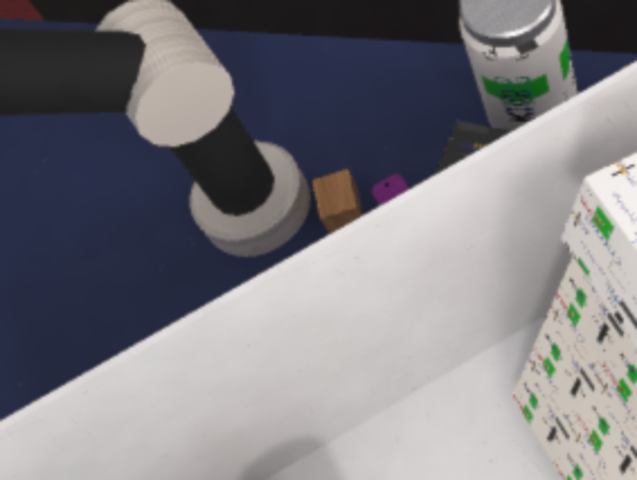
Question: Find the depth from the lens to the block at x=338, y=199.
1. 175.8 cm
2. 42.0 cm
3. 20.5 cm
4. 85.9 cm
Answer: 4

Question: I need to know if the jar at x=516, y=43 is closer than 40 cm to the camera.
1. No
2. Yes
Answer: 1

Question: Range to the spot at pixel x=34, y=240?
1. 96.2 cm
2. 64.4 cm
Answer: 1

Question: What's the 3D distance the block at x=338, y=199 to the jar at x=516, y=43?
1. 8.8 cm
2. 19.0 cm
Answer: 2

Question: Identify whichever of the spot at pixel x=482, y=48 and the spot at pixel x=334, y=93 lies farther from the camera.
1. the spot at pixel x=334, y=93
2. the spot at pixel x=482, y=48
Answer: 1

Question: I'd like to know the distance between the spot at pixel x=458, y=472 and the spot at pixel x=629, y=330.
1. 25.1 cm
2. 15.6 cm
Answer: 1

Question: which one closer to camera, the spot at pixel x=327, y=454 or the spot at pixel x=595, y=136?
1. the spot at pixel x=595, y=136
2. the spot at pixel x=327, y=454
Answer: 1

